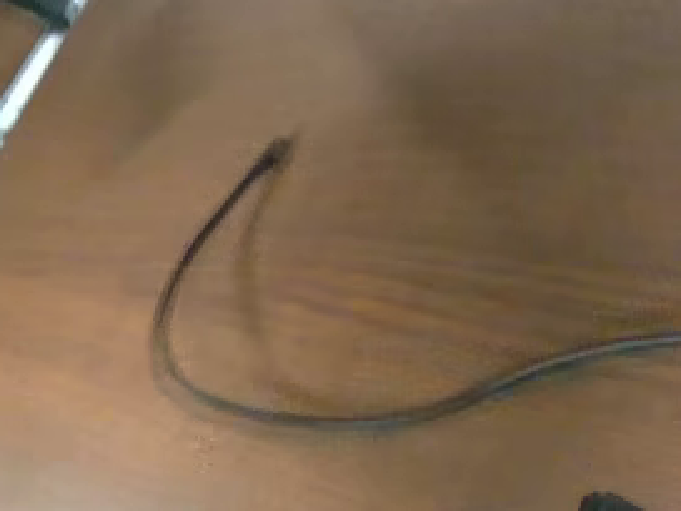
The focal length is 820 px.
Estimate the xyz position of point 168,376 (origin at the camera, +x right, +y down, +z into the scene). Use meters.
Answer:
(-0.085, 0.060, 0.395)

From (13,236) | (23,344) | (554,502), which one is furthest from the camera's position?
(13,236)

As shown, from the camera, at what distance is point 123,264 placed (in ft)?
1.477

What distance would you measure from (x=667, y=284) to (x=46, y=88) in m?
0.461

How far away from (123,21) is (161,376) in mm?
293

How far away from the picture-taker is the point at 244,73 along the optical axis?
0.461m

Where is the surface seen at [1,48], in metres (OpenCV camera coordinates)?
(-0.295, -0.181, 0.665)

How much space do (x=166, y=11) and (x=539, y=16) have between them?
0.272 meters

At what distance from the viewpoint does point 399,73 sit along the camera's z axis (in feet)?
1.305

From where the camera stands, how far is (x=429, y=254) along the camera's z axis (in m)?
0.346

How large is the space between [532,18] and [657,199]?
4.22 inches

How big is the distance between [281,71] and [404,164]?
11.1 centimetres

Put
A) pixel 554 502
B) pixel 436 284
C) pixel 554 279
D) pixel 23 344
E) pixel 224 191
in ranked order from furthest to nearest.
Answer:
pixel 23 344, pixel 224 191, pixel 436 284, pixel 554 279, pixel 554 502

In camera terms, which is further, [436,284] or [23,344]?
[23,344]

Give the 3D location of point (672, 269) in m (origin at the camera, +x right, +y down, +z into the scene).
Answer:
(0.107, 0.004, 0.294)

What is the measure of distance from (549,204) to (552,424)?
84 millimetres

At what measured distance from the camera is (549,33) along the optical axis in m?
0.361

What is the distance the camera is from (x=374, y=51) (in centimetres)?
41.3

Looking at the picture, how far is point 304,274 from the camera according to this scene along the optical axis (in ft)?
1.237

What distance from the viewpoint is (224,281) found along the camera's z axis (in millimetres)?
401

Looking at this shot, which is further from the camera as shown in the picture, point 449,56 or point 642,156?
point 449,56

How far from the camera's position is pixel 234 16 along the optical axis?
1.614 feet
